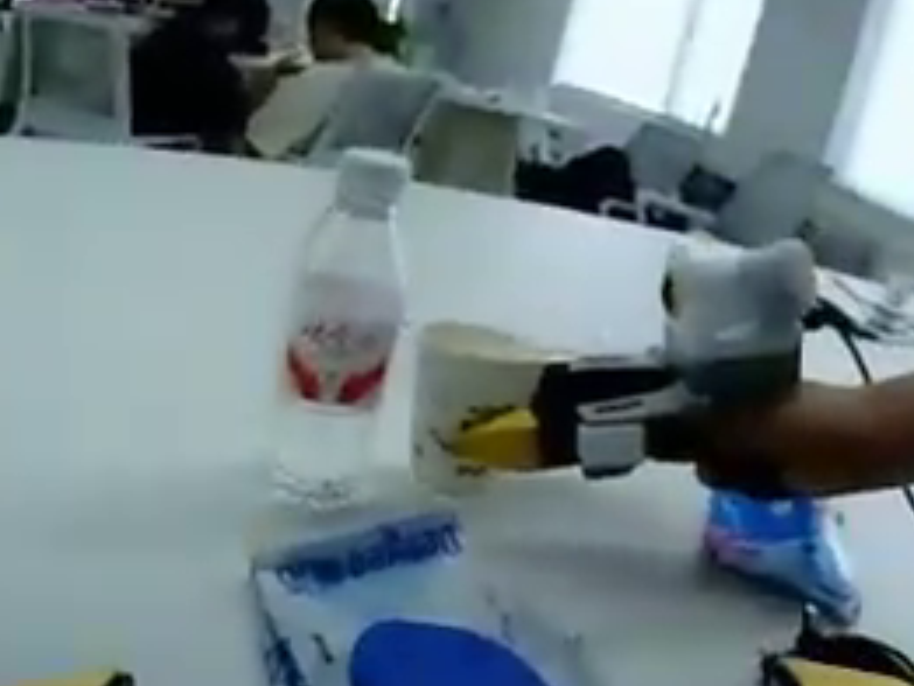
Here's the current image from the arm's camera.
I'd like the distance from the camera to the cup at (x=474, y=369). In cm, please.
Maybe 37.3 centimetres.
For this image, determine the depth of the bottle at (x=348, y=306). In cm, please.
The bottle at (x=348, y=306) sits about 32.5 centimetres away.
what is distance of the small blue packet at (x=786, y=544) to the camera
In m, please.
I'd say 0.386 metres.
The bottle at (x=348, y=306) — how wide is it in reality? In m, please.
About 0.048 metres, judging by the image.
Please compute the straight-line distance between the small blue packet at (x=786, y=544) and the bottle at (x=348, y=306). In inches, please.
Somewhere around 11.1 inches.
